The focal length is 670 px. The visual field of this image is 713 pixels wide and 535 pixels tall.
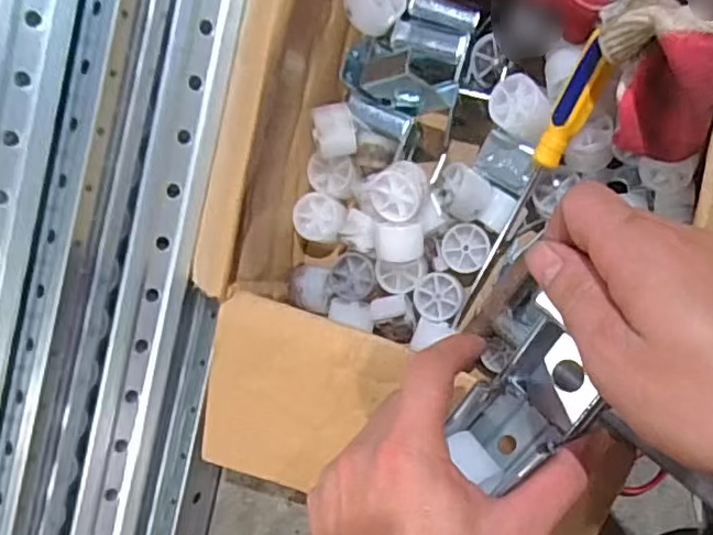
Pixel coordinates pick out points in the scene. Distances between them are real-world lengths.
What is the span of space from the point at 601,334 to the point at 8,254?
38.7cm

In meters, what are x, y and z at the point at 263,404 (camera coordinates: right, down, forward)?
(-0.059, 0.090, 0.443)

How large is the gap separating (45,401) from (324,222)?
0.719ft

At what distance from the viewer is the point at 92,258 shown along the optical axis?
474 millimetres

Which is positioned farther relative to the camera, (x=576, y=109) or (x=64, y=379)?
(x=64, y=379)

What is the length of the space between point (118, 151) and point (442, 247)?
22.1cm

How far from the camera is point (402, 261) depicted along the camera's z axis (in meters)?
0.474

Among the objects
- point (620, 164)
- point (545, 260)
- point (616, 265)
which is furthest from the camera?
point (620, 164)

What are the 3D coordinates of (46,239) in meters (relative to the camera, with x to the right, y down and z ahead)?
(-0.195, -0.015, 0.472)

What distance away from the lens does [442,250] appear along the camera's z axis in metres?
0.482

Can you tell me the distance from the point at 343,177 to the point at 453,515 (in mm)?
305

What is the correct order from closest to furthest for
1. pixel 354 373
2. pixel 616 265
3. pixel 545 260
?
1. pixel 616 265
2. pixel 545 260
3. pixel 354 373

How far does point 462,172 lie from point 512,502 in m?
0.261

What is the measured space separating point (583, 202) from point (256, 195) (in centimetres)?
25.3

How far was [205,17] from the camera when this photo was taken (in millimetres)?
485

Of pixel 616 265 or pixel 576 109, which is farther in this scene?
pixel 576 109

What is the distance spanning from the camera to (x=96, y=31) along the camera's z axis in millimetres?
475

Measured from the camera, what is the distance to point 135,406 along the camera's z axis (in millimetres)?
485

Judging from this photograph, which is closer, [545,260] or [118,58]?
[545,260]

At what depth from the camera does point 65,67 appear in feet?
1.546

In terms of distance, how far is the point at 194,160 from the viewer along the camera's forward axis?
48.8 centimetres

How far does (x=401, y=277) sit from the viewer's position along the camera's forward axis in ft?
1.611

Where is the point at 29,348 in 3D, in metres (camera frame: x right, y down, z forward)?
(-0.208, 0.055, 0.468)
